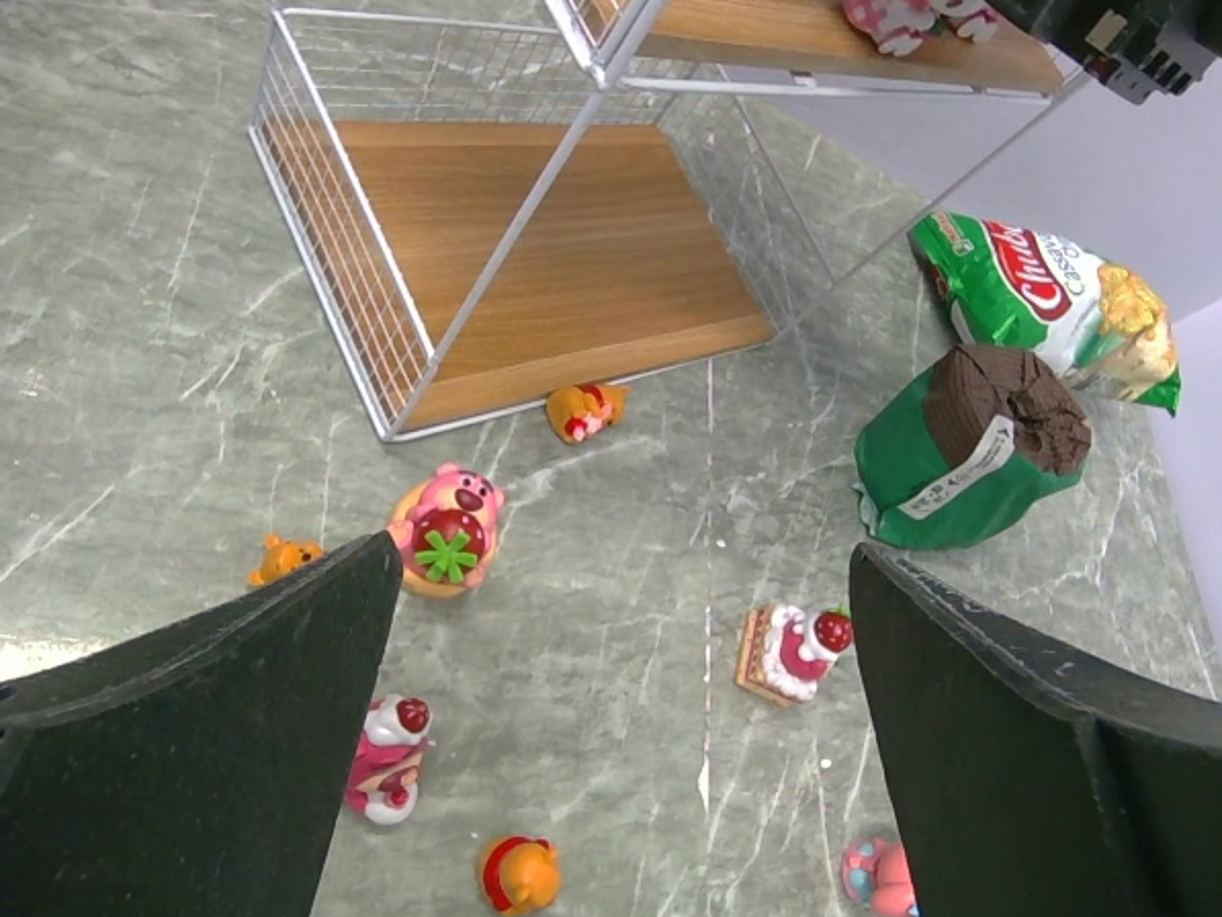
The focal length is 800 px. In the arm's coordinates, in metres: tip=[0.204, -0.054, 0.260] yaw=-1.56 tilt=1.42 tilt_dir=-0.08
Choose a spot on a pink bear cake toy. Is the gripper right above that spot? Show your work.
Pink bear cake toy: pixel (394, 741)
Going straight down, the gripper lands at: (321, 745)
Offset right in the picture ≈ 0.015 m
Offset up in the picture ≈ -0.005 m
Picture right, in the arm's axes = (cos(yaw), sin(yaw)) = (cos(-1.56), sin(-1.56)) = (0.011, -1.000)
Picture up, in the arm's axes = (-sin(yaw), cos(yaw)) = (1.000, 0.011)
Move = offset right * picture right + offset up * picture up = 0.015 * (0.011, -1.000) + (-0.005) * (1.000, 0.011) = (-0.005, -0.015) m
Goal = tip + move = (0.204, -0.054) + (-0.005, -0.015) = (0.199, -0.069) m
Length of the move = sqrt((-0.005)^2 + (-0.015)^2) = 0.016 m
Lined up (within 0.02 m)? 0.016 < 0.02, so yes
